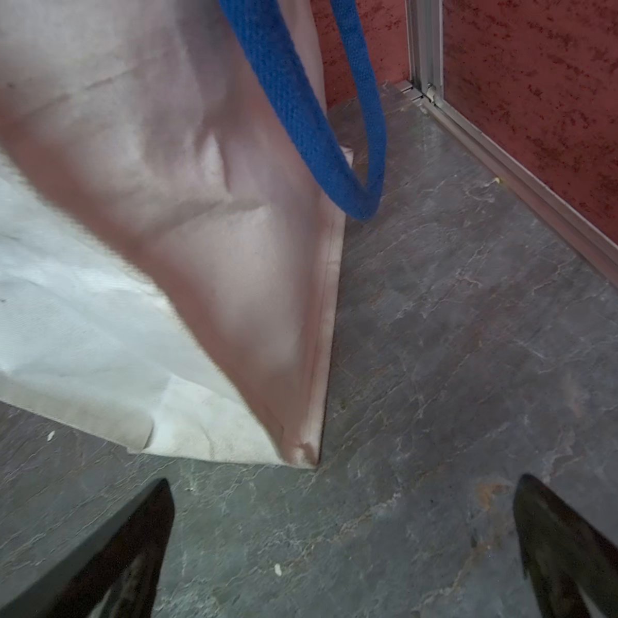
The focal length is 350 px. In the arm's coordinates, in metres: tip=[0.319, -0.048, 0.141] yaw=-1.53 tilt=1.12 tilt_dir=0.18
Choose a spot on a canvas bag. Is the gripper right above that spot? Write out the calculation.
Canvas bag: pixel (97, 224)
Where the gripper would land: (401, 541)
Gap right in the picture ≈ -0.051 m
Gap up in the picture ≈ 0.055 m
Picture right, in the arm's axes = (cos(yaw), sin(yaw)) = (cos(-1.53), sin(-1.53)) = (0.041, -0.999)
Picture up, in the arm's axes = (-sin(yaw), cos(yaw)) = (0.999, 0.041)
Move = gap right × picture right + gap up × picture up = -0.051 × (0.041, -0.999) + 0.055 × (0.999, 0.041) = (0.053, 0.053) m
New position = tip + move = (0.319, -0.048) + (0.053, 0.053) = (0.372, 0.005) m
Distance to move = √(0.053² + 0.053²) = 0.075 m
Lined up (within 0.02 m)? 0.075 ≥ 0.02, so no
